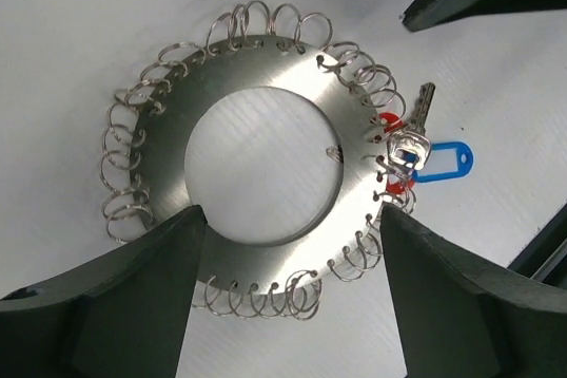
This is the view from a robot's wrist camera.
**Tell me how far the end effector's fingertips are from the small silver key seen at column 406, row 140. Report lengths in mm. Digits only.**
118

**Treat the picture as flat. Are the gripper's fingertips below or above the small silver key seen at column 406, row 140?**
below

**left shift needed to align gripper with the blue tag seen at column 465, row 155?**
nope

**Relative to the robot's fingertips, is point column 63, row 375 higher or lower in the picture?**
lower

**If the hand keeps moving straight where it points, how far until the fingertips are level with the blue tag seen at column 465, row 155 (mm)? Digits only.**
85

